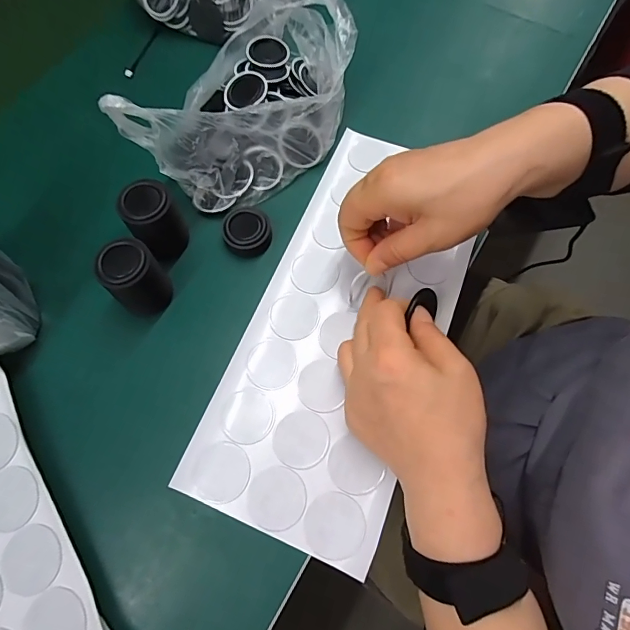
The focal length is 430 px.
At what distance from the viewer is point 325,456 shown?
299 mm

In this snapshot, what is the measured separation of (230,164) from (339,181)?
0.093 m

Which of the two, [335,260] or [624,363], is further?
[335,260]

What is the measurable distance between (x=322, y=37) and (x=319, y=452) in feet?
1.118

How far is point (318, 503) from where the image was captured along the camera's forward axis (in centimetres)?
28.6

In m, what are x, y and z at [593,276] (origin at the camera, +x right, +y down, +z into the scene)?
(0.298, -0.041, 0.467)

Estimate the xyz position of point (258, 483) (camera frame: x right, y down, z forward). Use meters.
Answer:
(-0.038, 0.115, 0.291)

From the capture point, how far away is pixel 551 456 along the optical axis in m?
0.294

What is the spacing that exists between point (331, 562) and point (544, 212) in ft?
0.906

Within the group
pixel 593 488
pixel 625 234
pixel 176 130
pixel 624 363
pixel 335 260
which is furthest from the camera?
pixel 625 234

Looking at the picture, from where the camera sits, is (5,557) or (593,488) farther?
(5,557)

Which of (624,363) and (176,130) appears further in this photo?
(176,130)

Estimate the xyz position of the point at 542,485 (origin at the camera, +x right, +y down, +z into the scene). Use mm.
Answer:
(150, 113, 288)

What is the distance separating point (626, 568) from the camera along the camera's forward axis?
198 mm

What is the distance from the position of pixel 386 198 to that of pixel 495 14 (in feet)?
1.140

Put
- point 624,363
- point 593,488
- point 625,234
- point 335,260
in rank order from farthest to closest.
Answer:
point 625,234 → point 335,260 → point 624,363 → point 593,488

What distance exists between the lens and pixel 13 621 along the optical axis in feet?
0.847

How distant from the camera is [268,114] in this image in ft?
1.093

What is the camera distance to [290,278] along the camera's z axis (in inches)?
13.56

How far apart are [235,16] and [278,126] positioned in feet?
0.534

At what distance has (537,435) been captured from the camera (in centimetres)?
33.0

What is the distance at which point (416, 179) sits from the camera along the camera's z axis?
257 mm

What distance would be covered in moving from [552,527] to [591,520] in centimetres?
3.4
